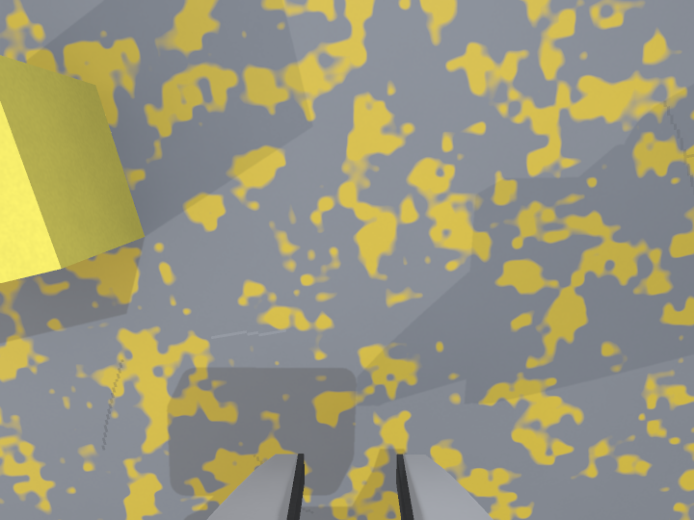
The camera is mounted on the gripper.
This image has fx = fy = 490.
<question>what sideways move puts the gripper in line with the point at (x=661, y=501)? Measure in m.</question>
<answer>Right: 0.083 metres</answer>
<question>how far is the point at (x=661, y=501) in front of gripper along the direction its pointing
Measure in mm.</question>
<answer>~17 millimetres</answer>
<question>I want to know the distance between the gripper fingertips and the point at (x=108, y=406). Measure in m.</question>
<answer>~0.063 metres</answer>
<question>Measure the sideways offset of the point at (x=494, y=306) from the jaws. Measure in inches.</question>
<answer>Right: 1.4 inches</answer>
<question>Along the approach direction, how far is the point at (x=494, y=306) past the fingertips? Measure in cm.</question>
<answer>~1.7 centimetres</answer>
